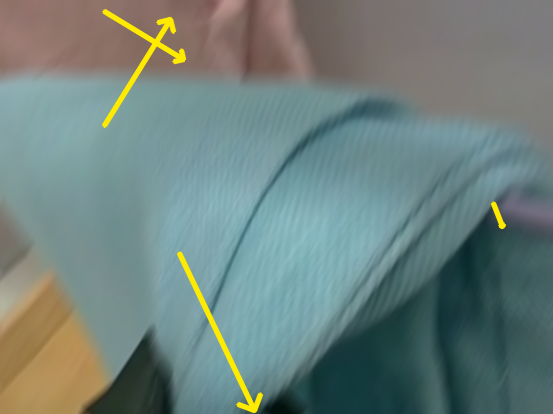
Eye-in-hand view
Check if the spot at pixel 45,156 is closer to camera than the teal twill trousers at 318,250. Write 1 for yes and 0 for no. 0
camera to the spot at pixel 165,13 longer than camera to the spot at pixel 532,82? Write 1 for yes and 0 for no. 0
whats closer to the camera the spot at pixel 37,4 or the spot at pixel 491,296 spot at pixel 491,296
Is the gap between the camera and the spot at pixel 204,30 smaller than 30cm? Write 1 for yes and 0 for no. 0
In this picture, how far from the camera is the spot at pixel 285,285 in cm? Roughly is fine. 11
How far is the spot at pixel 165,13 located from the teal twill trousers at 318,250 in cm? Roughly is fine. 32
